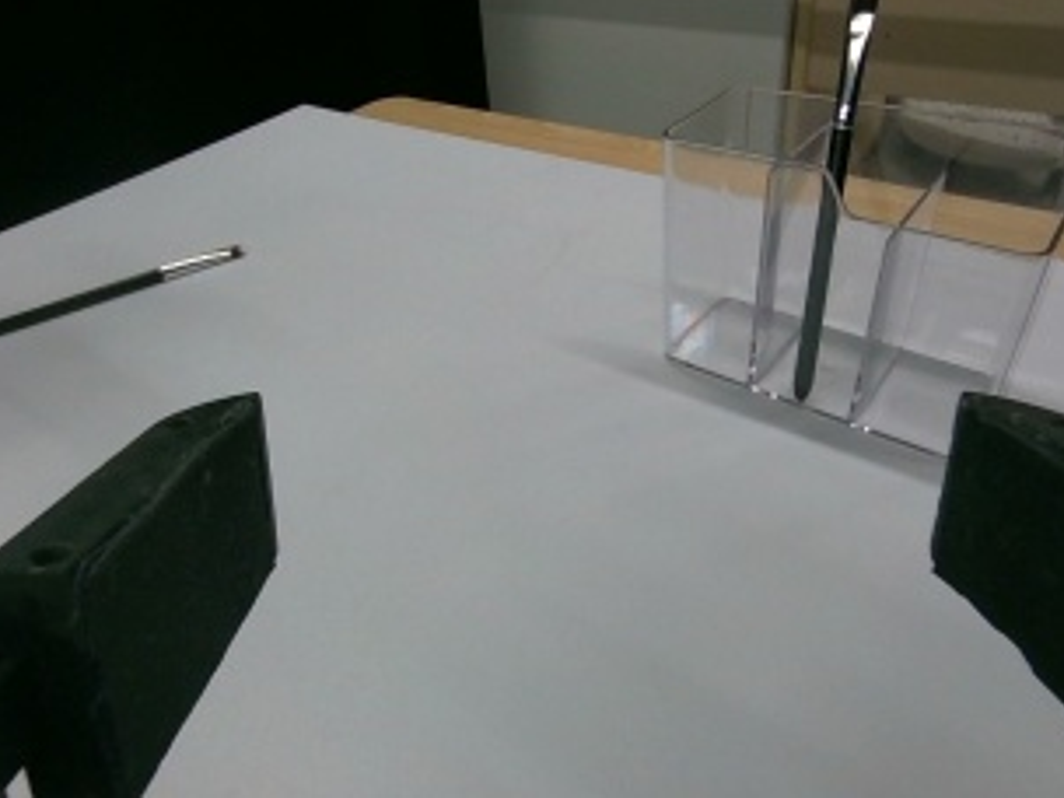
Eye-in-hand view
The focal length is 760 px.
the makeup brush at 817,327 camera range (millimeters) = 276
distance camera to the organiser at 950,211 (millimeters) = 279
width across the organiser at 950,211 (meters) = 0.126
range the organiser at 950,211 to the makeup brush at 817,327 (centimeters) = 6.7
